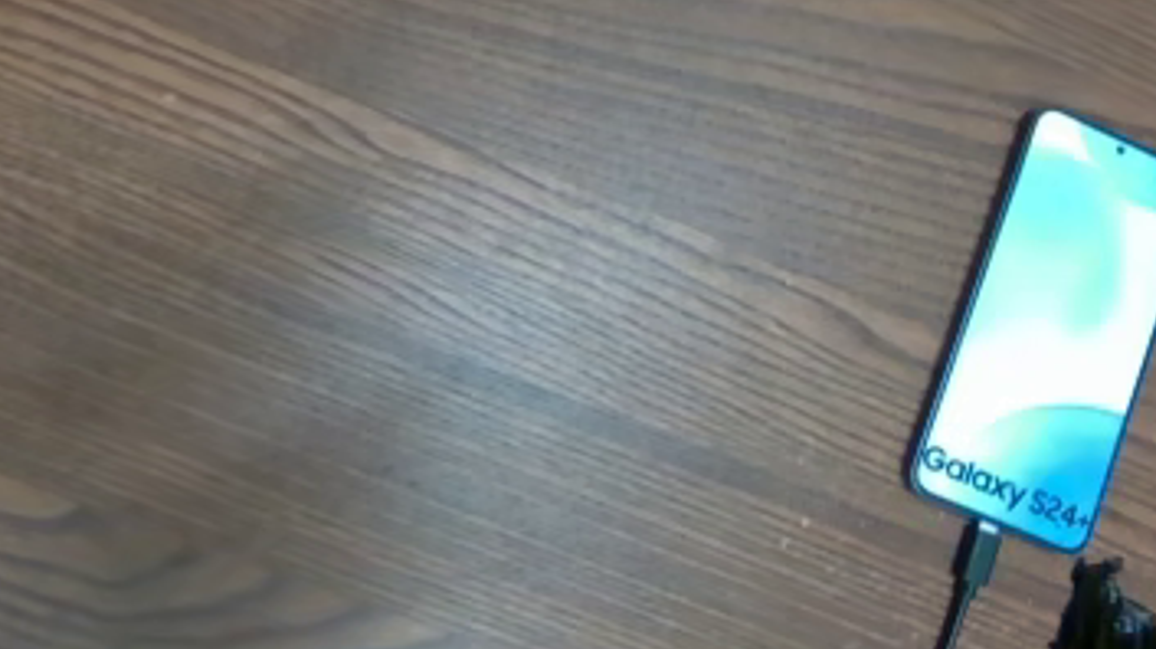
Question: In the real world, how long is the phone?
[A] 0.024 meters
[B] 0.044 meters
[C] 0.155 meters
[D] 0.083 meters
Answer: [C]

